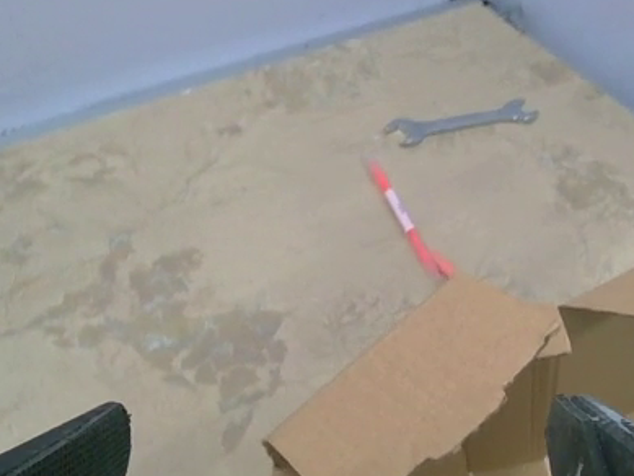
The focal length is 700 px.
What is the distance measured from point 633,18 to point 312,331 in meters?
0.549

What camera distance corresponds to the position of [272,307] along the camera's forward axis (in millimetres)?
527

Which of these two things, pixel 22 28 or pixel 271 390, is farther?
pixel 22 28

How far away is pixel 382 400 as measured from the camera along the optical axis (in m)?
0.205

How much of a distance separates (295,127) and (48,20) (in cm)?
22.4

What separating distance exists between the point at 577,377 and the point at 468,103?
46.9cm

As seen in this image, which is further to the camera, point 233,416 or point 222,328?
point 222,328

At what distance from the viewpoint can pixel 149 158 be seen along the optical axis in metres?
0.624

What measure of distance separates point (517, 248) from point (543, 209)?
6.3 cm

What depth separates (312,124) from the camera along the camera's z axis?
0.679 meters

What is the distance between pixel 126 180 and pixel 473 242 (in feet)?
0.971

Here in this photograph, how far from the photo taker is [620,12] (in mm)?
790

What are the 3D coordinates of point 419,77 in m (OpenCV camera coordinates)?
(0.111, -0.170, 0.755)

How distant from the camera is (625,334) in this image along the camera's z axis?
0.305 meters

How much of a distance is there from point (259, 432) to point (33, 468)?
36.6 centimetres

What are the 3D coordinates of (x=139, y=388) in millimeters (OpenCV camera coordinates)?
(-117, 101, 471)

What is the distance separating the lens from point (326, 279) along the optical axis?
1.806 ft

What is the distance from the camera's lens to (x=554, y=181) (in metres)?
0.663

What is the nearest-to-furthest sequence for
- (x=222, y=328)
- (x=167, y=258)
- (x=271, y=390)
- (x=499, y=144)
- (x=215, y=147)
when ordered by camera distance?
(x=271, y=390)
(x=222, y=328)
(x=167, y=258)
(x=215, y=147)
(x=499, y=144)

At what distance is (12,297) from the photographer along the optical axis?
1.678ft

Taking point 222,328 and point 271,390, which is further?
point 222,328

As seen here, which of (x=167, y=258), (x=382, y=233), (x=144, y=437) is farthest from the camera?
(x=382, y=233)

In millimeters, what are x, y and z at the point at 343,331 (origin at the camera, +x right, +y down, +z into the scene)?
(20, 70, 519)
